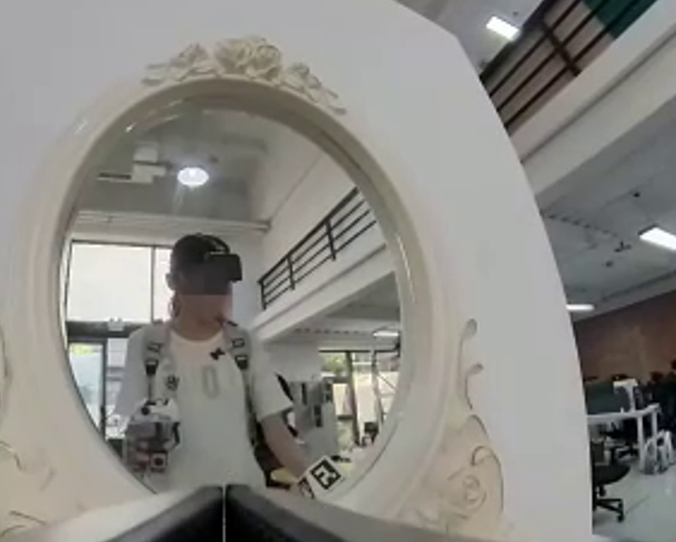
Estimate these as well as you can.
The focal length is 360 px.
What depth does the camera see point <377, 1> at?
89.4 cm

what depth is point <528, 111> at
277.6 cm

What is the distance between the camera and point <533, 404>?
57.6 cm

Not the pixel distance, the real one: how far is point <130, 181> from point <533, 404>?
68.4 cm

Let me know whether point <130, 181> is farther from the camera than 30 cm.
yep

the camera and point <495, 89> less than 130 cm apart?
nope

